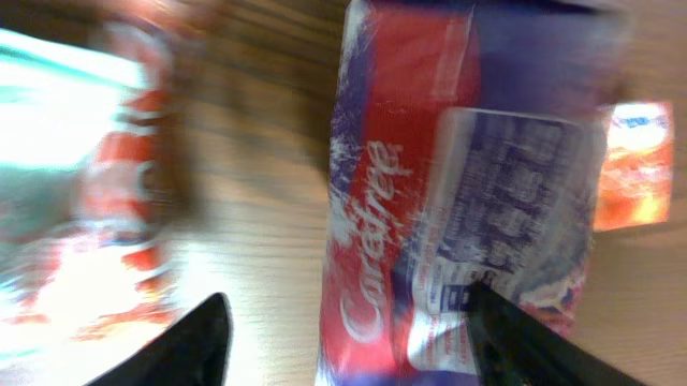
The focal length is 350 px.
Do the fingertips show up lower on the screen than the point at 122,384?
No.
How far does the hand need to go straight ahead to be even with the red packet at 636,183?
It's 12.1cm.
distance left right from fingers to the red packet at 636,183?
Probably 17.7cm right.
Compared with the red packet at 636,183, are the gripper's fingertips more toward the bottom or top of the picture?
The gripper's fingertips are closer to the bottom edge than the red packet at 636,183.
